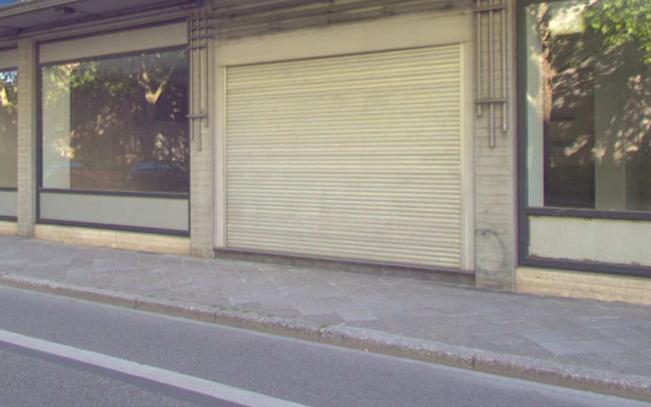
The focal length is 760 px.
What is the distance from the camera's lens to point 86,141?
1845 cm

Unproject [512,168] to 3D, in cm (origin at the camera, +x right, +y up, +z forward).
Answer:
(187, 36, 830)

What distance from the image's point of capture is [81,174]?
1832cm

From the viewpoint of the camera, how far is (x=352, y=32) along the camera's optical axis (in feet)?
30.2

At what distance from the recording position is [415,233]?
29.4 feet

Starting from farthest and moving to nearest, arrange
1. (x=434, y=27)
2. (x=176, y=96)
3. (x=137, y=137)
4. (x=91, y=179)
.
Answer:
1. (x=176, y=96)
2. (x=137, y=137)
3. (x=91, y=179)
4. (x=434, y=27)

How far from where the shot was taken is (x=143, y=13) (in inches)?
419

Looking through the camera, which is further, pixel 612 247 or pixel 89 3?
pixel 89 3

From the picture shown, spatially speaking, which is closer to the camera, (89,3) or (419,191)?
(419,191)

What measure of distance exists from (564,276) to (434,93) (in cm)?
226

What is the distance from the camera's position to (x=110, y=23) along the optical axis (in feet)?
36.6

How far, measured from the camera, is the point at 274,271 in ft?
31.4

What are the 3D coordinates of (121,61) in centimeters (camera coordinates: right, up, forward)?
(-327, 223, 1181)

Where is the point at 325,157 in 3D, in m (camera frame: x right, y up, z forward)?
(-0.02, 0.55, 9.50)

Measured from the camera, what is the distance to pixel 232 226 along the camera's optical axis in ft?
33.8

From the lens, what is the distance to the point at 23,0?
1220cm

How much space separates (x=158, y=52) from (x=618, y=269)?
6.43 meters

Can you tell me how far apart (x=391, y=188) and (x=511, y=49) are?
1989mm

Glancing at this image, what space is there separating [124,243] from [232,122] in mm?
2706

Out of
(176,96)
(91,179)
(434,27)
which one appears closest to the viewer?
(434,27)

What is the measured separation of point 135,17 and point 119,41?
0.61 metres

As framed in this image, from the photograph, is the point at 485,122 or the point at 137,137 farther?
the point at 137,137

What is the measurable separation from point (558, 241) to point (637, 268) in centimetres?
71
